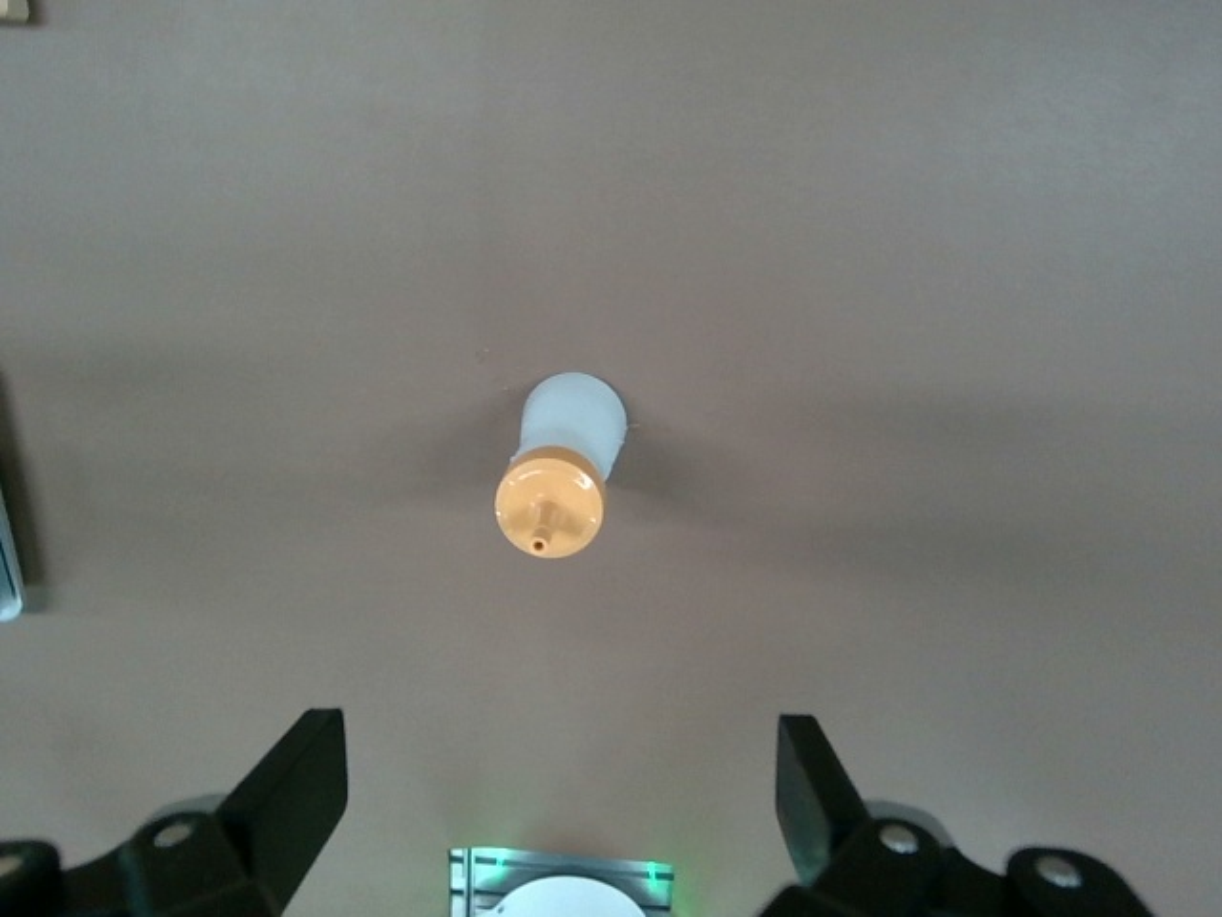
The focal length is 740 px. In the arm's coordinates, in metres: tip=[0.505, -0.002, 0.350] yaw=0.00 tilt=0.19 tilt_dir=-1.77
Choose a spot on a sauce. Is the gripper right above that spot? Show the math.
Sauce: pixel (558, 480)
Where the gripper would land: (613, 397)
Error right in the image: about -0.023 m
Error up in the image: about -0.010 m
Image right, in the arm's axes = (cos(yaw), sin(yaw)) = (cos(0.00), sin(0.00)) = (1.000, 0.000)
Image up, in the arm's axes = (-sin(yaw), cos(yaw)) = (0.000, 1.000)
Move = error right * image right + error up * image up = -0.023 * (1.000, 0.000) + (-0.010) * (0.000, 1.000) = (-0.023, -0.010) m
Target = tip + move = (0.505, -0.002) + (-0.023, -0.010) = (0.482, -0.012) m
Length of the move = sqrt((-0.023)^2 + (-0.010)^2) = 0.025 m
Lined up (within 0.02 m)? 0.025 >= 0.02, so no
